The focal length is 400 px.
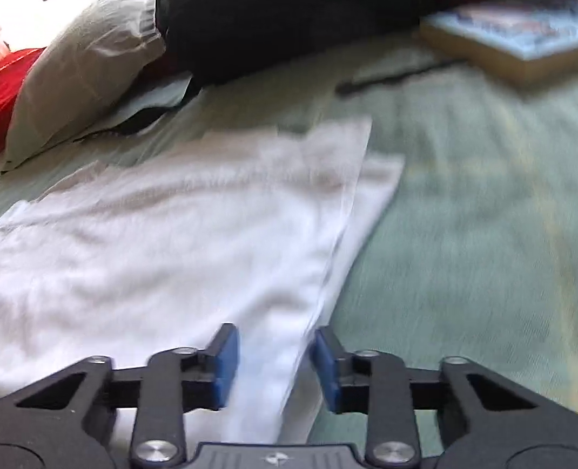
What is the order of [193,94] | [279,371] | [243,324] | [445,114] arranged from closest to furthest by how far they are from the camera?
[279,371]
[243,324]
[445,114]
[193,94]

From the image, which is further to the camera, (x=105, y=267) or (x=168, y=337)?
(x=105, y=267)

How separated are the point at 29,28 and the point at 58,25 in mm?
216

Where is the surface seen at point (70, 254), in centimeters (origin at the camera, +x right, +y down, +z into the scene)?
(-18.3, 1.6, 30.2)

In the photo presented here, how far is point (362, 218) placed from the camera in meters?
0.231

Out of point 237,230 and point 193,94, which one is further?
point 193,94

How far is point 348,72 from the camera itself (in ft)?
1.290

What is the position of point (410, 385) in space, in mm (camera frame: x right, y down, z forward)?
(26, 33, 80)

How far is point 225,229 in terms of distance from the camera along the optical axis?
0.841 ft

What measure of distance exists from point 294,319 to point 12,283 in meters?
0.280

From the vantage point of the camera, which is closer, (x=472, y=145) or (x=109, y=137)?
(x=472, y=145)

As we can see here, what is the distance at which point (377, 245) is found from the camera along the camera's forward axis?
212 millimetres

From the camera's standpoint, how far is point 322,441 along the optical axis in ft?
0.436

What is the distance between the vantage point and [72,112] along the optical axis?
23.28 inches

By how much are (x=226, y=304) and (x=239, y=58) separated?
1.183ft

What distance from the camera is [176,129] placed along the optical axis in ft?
1.430

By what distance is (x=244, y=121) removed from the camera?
1.245ft

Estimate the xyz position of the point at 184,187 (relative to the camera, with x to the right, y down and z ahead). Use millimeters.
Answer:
(-83, -38, 311)

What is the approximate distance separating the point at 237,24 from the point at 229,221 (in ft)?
0.898

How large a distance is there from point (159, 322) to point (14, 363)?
0.126 m

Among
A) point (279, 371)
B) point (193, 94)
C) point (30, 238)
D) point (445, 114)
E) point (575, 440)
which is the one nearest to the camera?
point (575, 440)

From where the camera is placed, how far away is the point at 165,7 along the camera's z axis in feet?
1.325

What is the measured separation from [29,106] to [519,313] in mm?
800
